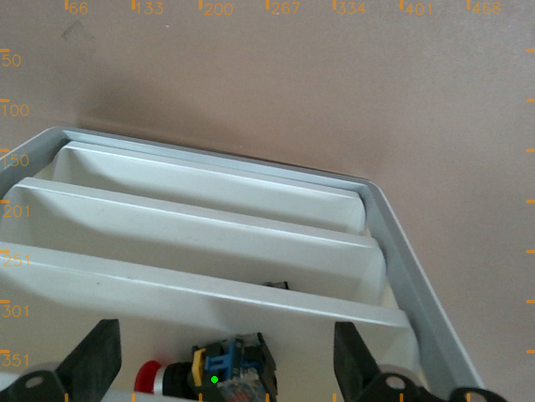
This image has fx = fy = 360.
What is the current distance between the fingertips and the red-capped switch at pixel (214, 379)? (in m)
0.039 meters
